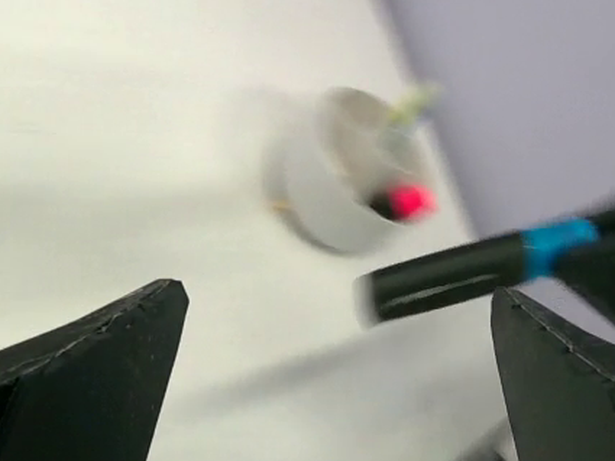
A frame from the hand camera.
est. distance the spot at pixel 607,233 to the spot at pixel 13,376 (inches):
9.3
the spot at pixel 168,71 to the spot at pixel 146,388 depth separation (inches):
15.9
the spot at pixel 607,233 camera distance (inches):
9.6
